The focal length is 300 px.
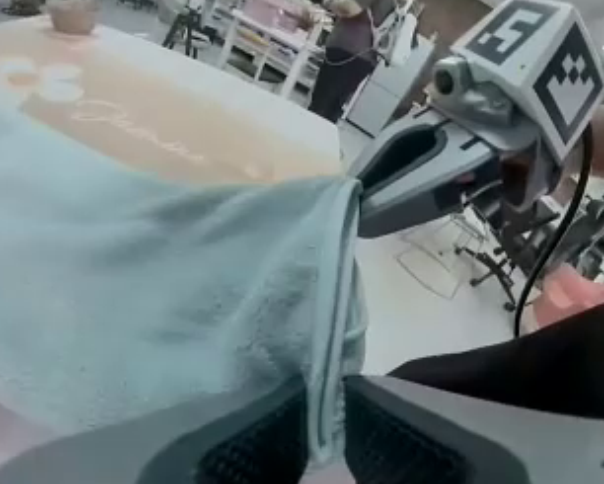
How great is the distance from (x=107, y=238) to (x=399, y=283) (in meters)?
1.723

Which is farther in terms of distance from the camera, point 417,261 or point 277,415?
point 417,261

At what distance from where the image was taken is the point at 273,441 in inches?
3.24

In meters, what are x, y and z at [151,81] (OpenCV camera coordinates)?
(-0.236, -0.244, 0.402)

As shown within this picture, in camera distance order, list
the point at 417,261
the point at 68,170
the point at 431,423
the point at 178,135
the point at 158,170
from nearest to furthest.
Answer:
the point at 431,423 → the point at 68,170 → the point at 158,170 → the point at 178,135 → the point at 417,261

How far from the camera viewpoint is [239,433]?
0.069 metres

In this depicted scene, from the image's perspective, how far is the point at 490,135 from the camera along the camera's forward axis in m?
0.145

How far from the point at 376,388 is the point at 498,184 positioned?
15.3 cm

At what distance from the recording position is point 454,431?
0.199 ft

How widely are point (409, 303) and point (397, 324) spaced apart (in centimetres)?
21.6

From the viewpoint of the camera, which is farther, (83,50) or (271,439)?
(83,50)

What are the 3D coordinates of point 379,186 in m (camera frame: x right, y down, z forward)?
(0.048, -0.034, 0.177)

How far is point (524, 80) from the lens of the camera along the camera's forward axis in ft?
0.366

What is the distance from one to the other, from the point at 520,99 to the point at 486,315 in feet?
7.178

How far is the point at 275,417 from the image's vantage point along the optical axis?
84 mm

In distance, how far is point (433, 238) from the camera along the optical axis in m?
2.301

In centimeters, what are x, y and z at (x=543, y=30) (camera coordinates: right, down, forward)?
(12.4, -11.0, 10.6)

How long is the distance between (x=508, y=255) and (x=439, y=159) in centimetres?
263.4

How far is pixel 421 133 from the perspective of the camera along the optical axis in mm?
191

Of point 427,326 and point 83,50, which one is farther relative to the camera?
point 427,326

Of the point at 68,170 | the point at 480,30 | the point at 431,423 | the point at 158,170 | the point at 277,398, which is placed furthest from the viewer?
the point at 158,170

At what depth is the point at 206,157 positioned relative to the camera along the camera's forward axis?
12.65 inches
